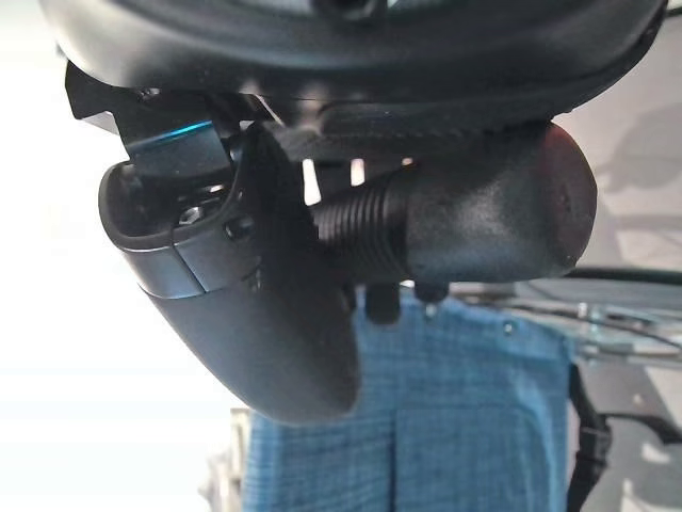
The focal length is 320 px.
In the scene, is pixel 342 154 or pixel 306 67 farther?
pixel 342 154

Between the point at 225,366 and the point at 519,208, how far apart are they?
7.1 centimetres

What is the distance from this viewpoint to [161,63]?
45 millimetres

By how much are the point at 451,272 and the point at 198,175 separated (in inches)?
2.20

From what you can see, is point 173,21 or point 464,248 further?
point 464,248

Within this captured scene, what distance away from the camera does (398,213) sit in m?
0.075

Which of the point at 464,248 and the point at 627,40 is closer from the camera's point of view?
the point at 627,40

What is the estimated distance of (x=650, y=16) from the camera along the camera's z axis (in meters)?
0.045

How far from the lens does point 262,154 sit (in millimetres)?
62

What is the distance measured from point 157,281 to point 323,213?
45 millimetres

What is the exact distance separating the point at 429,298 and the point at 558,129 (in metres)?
0.095

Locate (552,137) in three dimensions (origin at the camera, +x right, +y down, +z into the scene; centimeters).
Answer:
(4.2, -2.5, 6.4)

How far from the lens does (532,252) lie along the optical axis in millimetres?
63

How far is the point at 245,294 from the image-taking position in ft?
0.208

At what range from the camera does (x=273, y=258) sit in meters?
0.064

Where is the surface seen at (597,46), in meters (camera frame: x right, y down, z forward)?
(0.035, -0.030, 0.044)

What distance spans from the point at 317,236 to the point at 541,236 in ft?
0.154

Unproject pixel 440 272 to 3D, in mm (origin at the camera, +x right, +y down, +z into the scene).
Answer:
(23, 1, 75)

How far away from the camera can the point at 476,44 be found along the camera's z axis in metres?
0.041

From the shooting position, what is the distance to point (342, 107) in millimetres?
50

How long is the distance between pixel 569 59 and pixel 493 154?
2.0cm
